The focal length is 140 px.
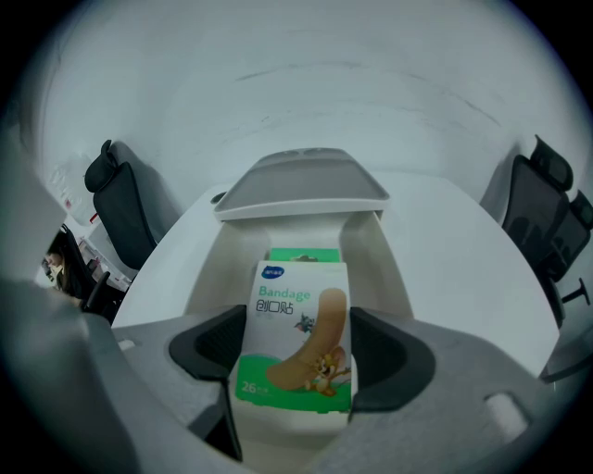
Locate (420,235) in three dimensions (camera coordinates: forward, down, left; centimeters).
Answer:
(20.4, -0.2, -21.9)

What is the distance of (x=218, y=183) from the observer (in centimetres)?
46.7

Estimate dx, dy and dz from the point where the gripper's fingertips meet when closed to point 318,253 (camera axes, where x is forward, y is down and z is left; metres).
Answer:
(0.011, -0.039, -0.024)

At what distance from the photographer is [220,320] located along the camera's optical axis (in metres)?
0.061

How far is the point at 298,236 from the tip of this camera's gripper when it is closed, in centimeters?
11.1

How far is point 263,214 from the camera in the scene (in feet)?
0.464

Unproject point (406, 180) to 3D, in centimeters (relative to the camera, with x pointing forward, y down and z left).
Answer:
(34.8, -17.0, -33.0)

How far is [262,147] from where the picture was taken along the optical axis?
0.385 metres

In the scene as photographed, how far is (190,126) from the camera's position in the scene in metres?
0.315

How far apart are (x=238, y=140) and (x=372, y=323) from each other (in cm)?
51.2

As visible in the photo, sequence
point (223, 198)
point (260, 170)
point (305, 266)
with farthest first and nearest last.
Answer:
point (260, 170)
point (223, 198)
point (305, 266)

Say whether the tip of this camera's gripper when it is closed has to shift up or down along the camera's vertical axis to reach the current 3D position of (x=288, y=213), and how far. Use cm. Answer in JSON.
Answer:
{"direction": "up", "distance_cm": 7.6}

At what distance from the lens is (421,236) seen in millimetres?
203

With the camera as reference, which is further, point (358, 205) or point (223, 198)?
point (223, 198)

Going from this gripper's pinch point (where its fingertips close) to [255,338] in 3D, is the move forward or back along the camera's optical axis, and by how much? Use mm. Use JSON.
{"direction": "back", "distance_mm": 30}

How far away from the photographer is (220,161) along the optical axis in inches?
16.15

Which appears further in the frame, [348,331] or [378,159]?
[378,159]

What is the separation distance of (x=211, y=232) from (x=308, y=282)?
0.264 meters

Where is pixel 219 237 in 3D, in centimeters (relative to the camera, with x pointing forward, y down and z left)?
(14.1, 0.1, 8.6)

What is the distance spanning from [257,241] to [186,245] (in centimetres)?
18.3

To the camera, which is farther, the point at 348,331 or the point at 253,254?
the point at 253,254

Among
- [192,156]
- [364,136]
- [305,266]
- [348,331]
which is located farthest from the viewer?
[192,156]

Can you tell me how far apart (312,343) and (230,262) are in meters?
0.129

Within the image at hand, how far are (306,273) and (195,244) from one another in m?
0.265

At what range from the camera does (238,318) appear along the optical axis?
0.245 feet

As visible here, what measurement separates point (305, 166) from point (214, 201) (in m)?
0.300

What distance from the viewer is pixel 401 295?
89 mm
